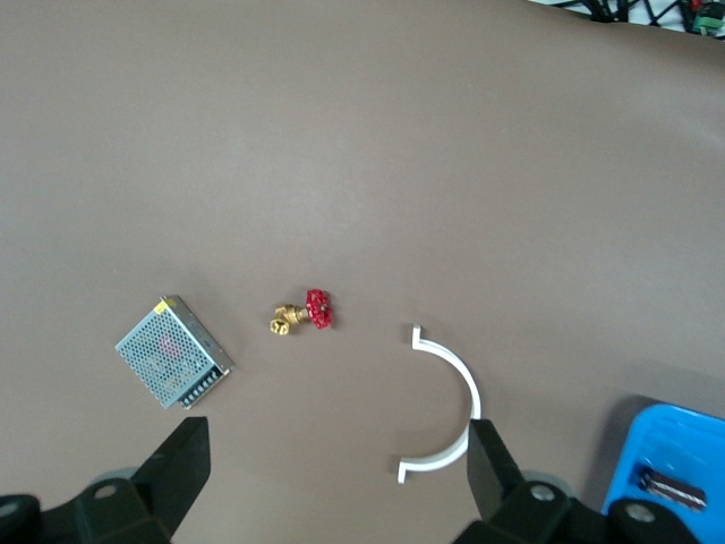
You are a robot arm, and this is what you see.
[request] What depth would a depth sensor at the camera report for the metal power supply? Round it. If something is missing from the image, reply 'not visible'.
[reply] About 58 cm
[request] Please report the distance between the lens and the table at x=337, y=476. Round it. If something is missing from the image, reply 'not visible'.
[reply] About 59 cm
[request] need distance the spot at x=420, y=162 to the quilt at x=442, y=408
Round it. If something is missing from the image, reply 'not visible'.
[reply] not visible
